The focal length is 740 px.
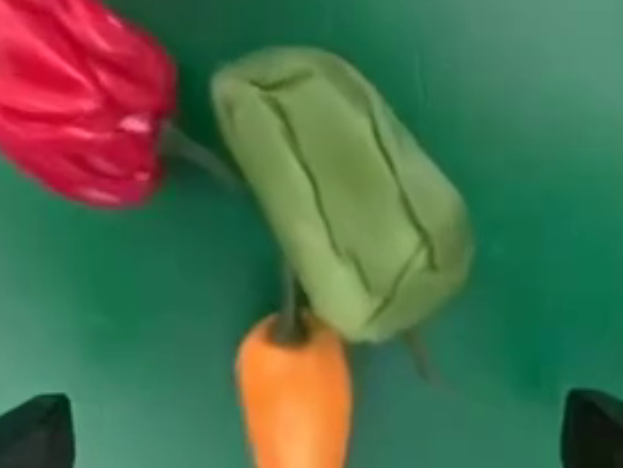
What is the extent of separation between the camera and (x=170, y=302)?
121 millimetres

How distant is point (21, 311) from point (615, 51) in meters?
0.101

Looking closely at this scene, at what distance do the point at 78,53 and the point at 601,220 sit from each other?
0.259ft

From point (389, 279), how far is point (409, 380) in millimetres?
36

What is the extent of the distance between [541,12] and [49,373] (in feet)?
0.321

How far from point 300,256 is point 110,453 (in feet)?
0.206

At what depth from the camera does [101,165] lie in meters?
0.097

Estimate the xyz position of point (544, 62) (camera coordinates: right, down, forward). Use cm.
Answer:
(3.3, -2.4, 11.1)

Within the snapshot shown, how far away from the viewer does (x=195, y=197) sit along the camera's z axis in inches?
4.57

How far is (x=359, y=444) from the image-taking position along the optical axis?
0.421 ft

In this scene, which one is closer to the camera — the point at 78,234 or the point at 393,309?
the point at 393,309

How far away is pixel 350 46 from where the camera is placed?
10.9 centimetres

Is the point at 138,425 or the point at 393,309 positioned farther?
the point at 138,425

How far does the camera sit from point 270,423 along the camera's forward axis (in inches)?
4.37

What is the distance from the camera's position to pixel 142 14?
0.109m

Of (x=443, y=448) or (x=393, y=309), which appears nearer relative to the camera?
(x=393, y=309)

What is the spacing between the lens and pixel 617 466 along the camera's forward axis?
3.90 inches

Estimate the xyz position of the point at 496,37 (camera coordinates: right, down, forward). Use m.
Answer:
(0.026, -0.027, 0.110)

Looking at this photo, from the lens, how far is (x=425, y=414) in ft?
0.419

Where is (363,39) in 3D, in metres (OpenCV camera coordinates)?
(0.007, -0.027, 0.109)

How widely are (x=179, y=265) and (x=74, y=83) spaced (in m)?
0.038
